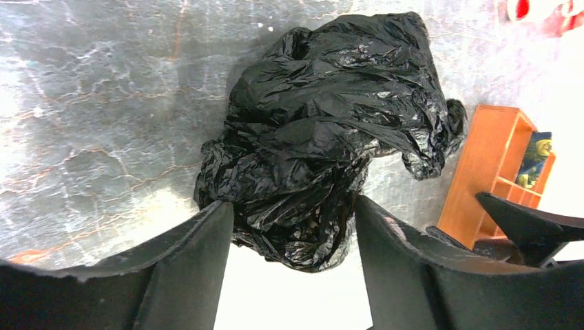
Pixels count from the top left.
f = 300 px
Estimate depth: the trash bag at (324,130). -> 0.126 m
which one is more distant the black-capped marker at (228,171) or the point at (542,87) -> I don't see any black-capped marker in this image.
